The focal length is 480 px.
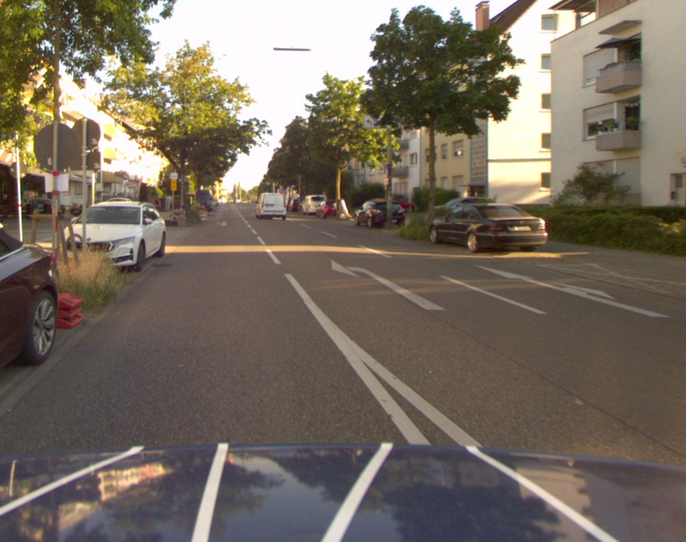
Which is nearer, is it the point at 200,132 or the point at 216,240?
the point at 216,240

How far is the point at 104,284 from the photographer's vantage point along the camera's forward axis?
7.36 metres

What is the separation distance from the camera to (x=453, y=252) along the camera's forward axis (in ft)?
53.8

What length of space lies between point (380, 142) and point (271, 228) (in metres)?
15.7

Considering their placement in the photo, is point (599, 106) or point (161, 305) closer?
point (161, 305)

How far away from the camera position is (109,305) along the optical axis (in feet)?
22.3

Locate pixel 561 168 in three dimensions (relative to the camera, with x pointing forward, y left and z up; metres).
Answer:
(30.51, -11.61, 5.93)

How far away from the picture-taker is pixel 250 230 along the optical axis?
2287 centimetres

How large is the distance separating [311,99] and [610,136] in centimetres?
1679

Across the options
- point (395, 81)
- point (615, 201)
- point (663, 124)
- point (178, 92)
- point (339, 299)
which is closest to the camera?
point (339, 299)

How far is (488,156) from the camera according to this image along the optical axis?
36362 mm

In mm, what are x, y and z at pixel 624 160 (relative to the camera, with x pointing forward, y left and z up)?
(26474, -12702, 5454)

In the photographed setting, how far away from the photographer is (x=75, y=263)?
27.4ft

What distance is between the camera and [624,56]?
82.4ft

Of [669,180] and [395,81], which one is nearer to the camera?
[395,81]

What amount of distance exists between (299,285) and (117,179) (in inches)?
1916

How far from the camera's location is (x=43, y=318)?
418 cm

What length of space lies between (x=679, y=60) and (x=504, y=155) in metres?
13.7

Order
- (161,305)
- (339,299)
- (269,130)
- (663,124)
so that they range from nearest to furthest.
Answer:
1. (161,305)
2. (339,299)
3. (663,124)
4. (269,130)

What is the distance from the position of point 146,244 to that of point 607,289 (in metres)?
9.03

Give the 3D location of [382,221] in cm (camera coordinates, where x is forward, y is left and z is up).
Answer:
(2507, -162, 251)

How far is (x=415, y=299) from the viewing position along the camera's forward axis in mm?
8332

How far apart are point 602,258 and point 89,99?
145 feet
